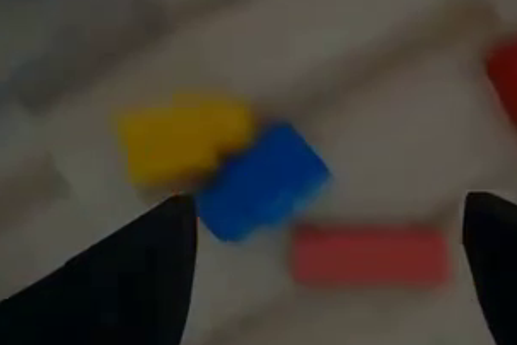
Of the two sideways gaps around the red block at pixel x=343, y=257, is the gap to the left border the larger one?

Yes

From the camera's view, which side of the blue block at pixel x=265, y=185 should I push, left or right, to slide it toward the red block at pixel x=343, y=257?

Left

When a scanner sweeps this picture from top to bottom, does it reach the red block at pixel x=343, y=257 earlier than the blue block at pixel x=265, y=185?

No

